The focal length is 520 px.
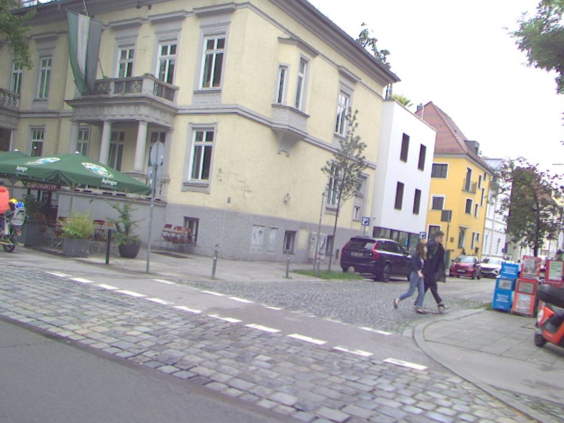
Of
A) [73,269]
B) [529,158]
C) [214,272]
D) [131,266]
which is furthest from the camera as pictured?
[529,158]

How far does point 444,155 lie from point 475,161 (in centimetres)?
338

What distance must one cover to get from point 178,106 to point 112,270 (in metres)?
11.7

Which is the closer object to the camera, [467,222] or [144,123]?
[144,123]

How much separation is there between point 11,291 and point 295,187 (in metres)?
16.8

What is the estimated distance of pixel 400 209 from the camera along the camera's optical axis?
34.7 metres

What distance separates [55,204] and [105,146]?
630 cm

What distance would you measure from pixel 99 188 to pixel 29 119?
12.5 m

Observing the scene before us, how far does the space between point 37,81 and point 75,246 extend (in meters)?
18.0

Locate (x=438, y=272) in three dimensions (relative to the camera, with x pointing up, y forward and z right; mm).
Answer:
(-1492, 13032, 4041)

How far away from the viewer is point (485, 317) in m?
12.2

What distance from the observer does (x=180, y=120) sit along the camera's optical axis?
2241cm

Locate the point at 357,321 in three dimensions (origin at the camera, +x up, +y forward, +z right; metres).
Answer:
(-1.94, 9.33, 1.38)

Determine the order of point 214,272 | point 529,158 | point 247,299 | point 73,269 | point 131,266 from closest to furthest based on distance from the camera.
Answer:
point 247,299 < point 73,269 < point 131,266 < point 214,272 < point 529,158

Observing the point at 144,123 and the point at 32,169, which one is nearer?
the point at 32,169

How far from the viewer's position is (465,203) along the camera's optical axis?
46452 mm

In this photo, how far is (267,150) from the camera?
22340 mm

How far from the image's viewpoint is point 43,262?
1208cm

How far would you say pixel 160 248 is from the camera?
69.3 ft

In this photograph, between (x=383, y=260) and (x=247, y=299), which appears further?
(x=383, y=260)

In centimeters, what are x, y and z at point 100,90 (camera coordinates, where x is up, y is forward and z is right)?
(499, 2342, -782)

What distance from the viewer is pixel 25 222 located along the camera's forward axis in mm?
13103

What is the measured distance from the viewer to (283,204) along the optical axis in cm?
2361
